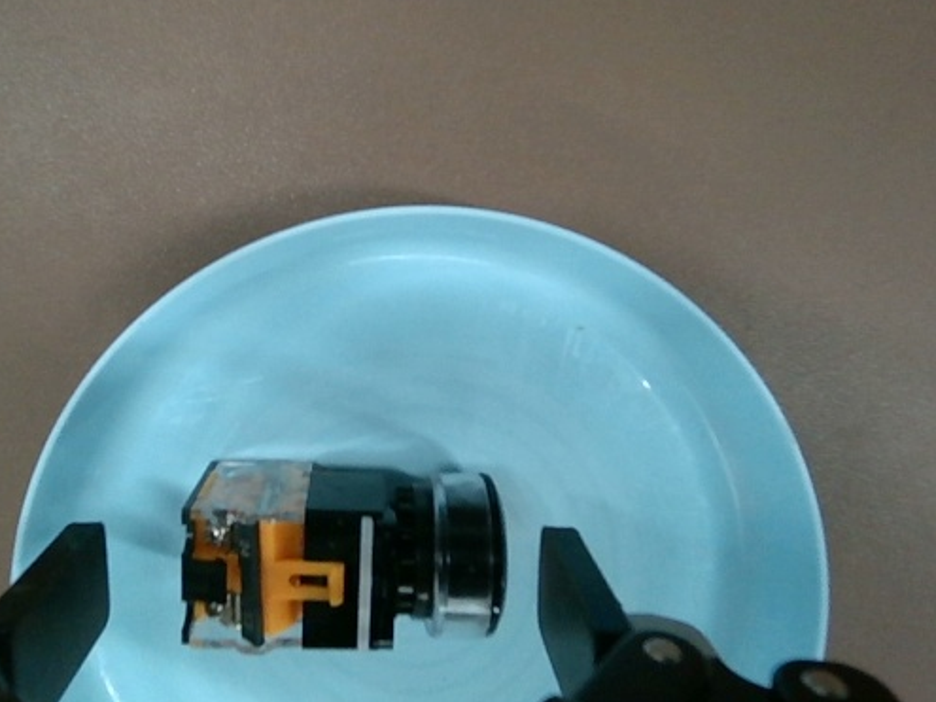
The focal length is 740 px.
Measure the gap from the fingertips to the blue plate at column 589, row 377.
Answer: 7.7 cm.
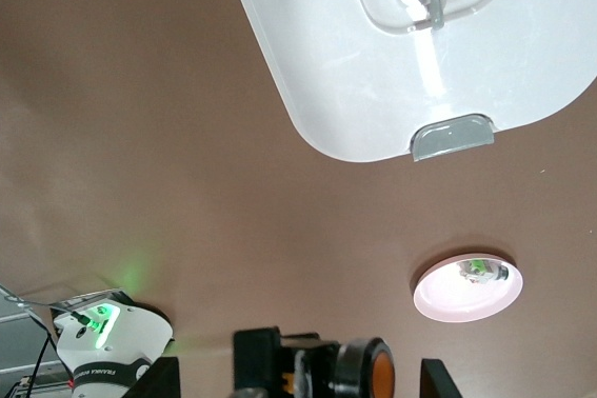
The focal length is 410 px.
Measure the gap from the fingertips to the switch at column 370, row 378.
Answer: 14.3 cm.
